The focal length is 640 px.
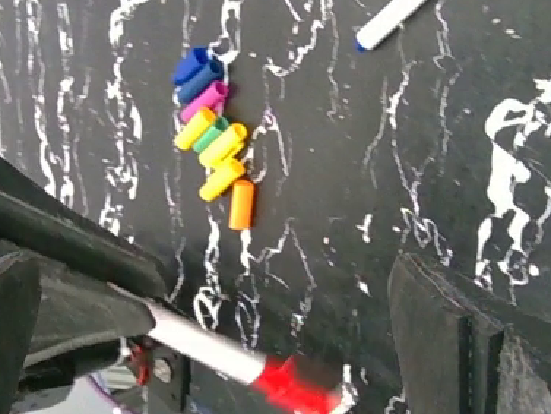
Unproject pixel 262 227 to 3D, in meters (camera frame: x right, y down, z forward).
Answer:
(-0.009, 0.013, 0.405)

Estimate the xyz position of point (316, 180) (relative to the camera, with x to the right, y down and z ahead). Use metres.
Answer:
(0.023, -0.015, 0.363)

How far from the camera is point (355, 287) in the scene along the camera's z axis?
1.174 feet

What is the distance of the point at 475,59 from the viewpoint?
0.918 ft

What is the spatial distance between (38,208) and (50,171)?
43.9cm

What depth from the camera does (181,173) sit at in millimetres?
458

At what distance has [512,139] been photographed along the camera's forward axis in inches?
10.86

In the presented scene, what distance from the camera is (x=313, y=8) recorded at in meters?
0.339

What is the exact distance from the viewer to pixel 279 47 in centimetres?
36.2

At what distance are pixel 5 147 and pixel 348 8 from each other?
504 millimetres

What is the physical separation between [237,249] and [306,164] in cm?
9.3

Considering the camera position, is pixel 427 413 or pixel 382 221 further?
pixel 382 221

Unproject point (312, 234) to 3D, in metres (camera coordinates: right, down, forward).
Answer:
(0.021, 0.016, 0.375)

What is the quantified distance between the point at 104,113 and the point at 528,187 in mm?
359

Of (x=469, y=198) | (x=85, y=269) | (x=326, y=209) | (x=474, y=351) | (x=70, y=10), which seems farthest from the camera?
(x=70, y=10)

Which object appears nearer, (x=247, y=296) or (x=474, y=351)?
(x=474, y=351)

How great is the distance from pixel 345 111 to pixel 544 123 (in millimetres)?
106

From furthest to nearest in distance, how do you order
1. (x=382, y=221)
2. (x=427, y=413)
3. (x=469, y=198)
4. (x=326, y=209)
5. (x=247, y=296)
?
(x=247, y=296)
(x=326, y=209)
(x=382, y=221)
(x=469, y=198)
(x=427, y=413)

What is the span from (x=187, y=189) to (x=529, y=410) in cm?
38.8

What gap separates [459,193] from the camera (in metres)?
0.300

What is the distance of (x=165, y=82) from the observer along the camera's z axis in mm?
450

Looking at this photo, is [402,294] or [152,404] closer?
[402,294]

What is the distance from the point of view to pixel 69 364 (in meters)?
0.507
